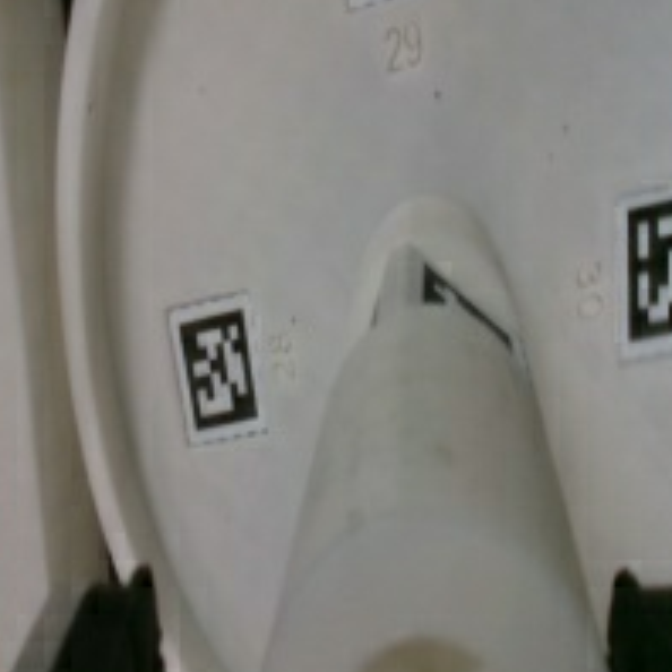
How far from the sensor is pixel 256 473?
166mm

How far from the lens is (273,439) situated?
16.3 cm

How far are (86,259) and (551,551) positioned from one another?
0.439ft

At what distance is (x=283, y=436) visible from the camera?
163mm

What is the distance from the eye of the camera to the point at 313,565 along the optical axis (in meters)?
0.060

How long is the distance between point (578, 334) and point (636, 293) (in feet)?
0.050

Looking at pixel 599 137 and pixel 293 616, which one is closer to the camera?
pixel 293 616

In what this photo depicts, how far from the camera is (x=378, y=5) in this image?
0.448ft

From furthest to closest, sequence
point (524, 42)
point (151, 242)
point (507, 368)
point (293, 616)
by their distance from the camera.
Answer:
point (151, 242), point (524, 42), point (507, 368), point (293, 616)

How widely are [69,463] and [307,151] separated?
0.087m

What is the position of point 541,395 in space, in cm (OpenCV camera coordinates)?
(5.7, 0.9, 14.9)

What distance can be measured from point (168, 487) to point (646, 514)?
0.142 metres

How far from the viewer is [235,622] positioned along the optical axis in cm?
17.6

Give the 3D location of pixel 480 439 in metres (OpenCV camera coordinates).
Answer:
(0.017, 0.007, 0.064)

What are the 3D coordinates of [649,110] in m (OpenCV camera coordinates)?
(0.078, -0.031, 0.132)

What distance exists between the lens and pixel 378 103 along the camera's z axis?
141 millimetres

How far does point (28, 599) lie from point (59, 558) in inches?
0.40

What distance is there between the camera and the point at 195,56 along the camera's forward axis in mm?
145

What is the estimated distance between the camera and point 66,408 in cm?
15.8

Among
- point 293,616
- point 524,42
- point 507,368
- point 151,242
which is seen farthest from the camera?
point 151,242

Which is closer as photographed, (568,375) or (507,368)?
(507,368)

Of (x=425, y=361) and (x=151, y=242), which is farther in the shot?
(x=151, y=242)

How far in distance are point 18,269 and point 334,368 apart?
83 millimetres
